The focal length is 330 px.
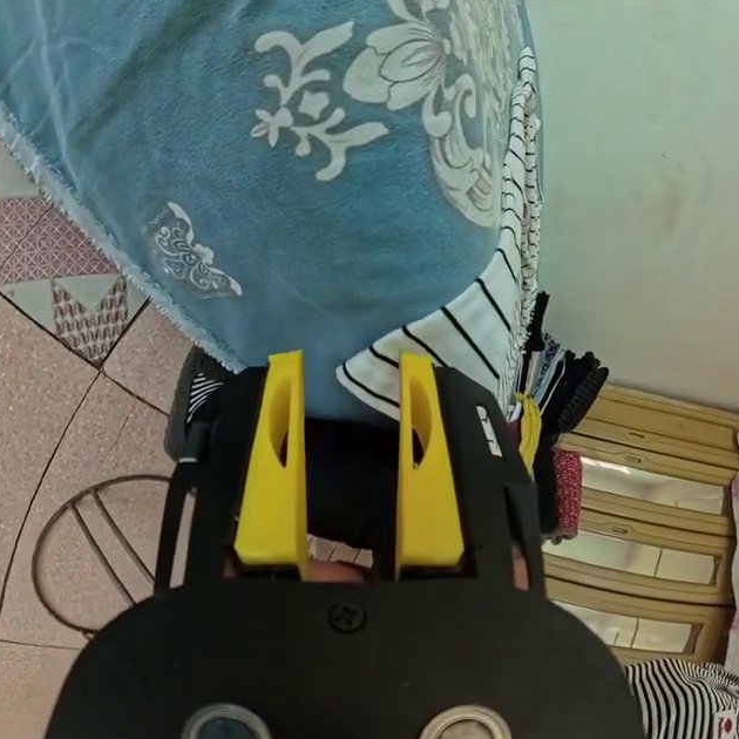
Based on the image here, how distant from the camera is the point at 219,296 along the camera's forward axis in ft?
0.94

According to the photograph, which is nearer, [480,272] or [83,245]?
[480,272]

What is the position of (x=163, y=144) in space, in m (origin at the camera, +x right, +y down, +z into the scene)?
(-0.115, -0.129, 0.138)

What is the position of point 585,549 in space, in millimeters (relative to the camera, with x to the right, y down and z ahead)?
(1399, 1136, 1664)

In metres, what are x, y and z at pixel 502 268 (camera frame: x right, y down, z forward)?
(0.096, -0.072, 0.220)

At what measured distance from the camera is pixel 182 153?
0.14 metres

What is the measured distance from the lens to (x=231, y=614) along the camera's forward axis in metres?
0.04

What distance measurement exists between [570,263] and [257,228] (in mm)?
1747

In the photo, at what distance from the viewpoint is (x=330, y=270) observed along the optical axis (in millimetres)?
200

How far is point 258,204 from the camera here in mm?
165

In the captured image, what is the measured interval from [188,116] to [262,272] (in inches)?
4.76

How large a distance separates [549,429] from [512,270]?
171.6 centimetres

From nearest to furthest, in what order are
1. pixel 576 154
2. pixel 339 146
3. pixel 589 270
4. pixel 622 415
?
pixel 339 146
pixel 576 154
pixel 589 270
pixel 622 415

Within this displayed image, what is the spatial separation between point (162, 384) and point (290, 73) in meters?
0.75

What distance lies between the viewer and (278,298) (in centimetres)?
25.1

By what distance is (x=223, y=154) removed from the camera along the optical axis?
0.452ft

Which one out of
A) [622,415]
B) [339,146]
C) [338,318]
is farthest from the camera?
[622,415]

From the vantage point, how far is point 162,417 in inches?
27.02

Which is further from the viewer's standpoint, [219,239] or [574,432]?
[574,432]

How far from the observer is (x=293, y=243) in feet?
0.61

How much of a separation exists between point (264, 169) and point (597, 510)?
2421 millimetres

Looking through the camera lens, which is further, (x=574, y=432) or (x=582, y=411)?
(x=574, y=432)

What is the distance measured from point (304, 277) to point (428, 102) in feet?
0.44
